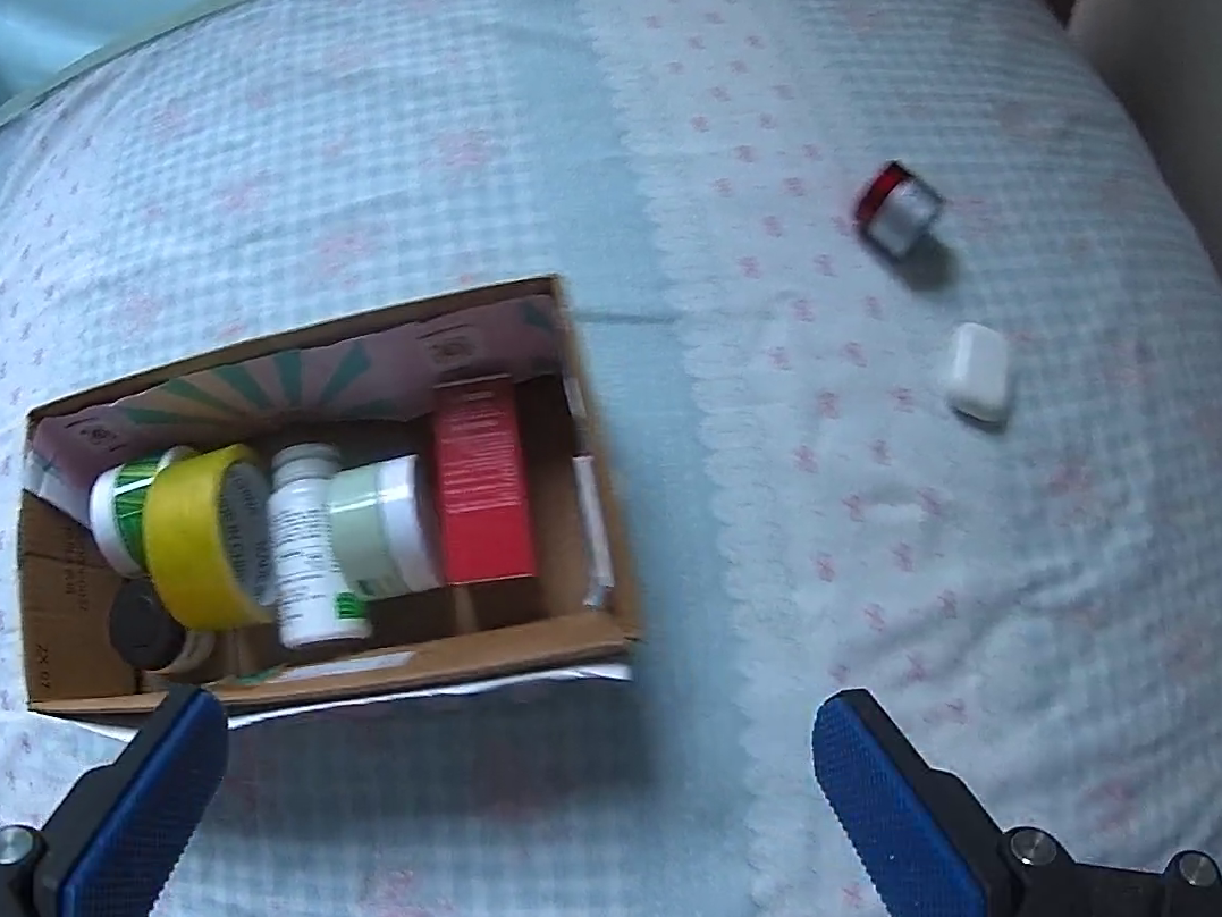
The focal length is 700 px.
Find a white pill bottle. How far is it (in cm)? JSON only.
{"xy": [321, 612], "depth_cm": 33.0}
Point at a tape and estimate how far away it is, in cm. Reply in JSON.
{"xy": [208, 504], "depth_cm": 30.6}
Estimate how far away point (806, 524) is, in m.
0.35
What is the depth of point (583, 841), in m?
0.33
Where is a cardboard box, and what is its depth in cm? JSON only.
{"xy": [359, 381], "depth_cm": 34.6}
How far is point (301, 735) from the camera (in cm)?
35.7
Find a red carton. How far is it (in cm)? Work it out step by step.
Location: (486, 524)
Edges: (467, 381), (492, 580)
Apparent span = sqrt((492 - 467)^2 + (580 - 381)^2) = 201 px
Physical span ≈ 10.1 cm
Depth = focal length * physical span / apparent span = 700 * 10.1 / 201 = 35.2 cm
